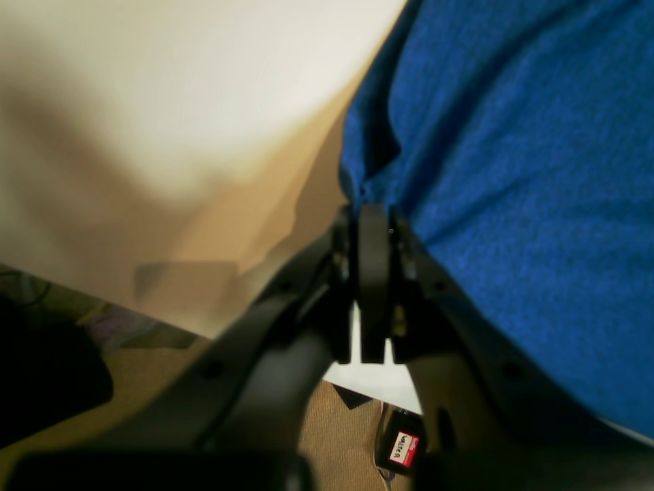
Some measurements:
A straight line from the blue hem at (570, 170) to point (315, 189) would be 4.3 inches long.
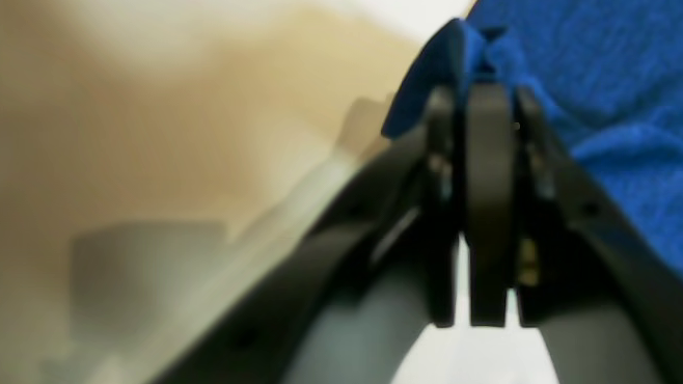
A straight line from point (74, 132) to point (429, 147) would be 6.2 inches long.
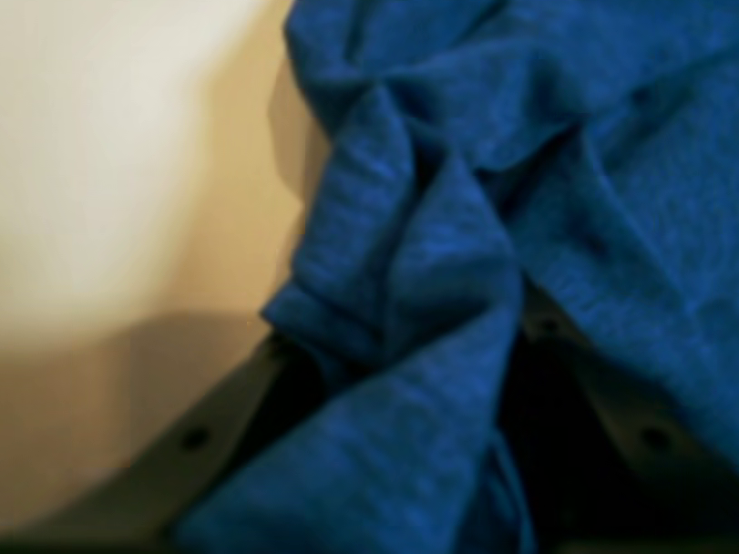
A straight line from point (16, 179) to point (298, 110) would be 2.4 inches long.
